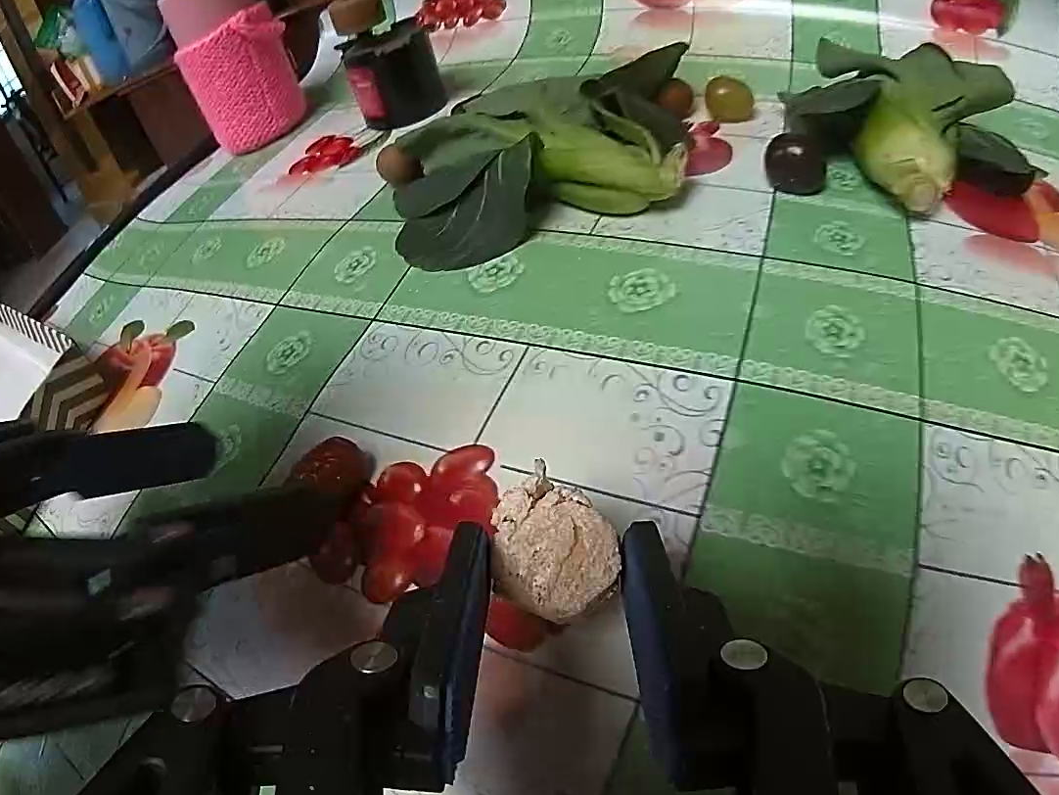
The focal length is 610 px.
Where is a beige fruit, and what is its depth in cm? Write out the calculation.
Location: (555, 559)
Edge pixels: (499, 501), (599, 601)
Span in the image = sqrt((599 - 499)**2 + (601 - 501)**2) = 141 px
Real span ~ 2.9 cm
Distance from the camera = focal length * real span / span in the image = 610 * 2.9 / 141 = 12.5 cm
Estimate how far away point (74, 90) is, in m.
1.30
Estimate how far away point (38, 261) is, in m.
2.57
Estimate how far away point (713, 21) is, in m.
0.34
